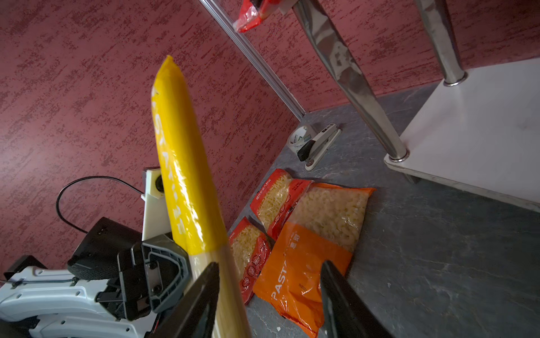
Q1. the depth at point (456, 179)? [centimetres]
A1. 24.0cm

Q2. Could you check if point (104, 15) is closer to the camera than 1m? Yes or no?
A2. Yes

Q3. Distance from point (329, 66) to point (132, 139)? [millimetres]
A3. 641mm

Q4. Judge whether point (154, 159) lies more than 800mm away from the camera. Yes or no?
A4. No

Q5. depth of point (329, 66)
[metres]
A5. 0.242m

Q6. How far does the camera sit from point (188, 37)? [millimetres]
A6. 671mm

